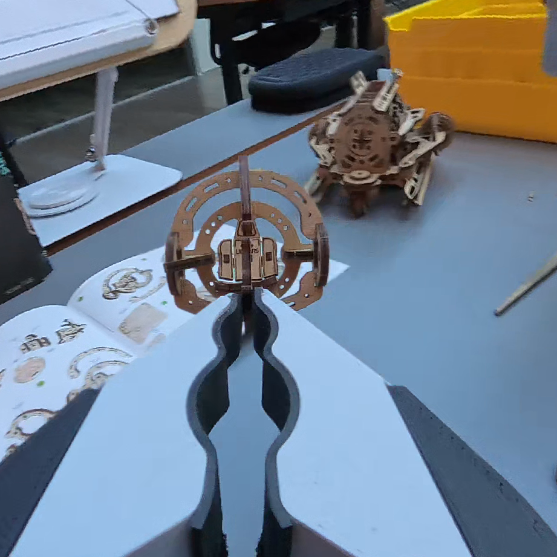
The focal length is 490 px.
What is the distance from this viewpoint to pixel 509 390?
23.9 cm

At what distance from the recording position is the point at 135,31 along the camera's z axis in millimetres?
424

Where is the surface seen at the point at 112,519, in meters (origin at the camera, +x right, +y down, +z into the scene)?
(-0.024, 0.035, 0.065)

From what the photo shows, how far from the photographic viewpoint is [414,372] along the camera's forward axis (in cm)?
25.6

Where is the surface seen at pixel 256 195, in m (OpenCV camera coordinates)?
(-0.022, -0.074, 0.477)

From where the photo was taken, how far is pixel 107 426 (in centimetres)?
8.3

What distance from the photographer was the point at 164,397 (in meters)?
0.090

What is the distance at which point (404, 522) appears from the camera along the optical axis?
67 mm

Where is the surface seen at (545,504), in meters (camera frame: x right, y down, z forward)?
(0.105, 0.090, 0.188)

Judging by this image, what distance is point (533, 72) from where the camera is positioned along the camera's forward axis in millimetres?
461

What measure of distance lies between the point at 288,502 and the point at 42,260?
0.363m

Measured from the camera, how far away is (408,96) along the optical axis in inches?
21.95

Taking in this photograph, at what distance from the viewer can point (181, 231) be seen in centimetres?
16.0
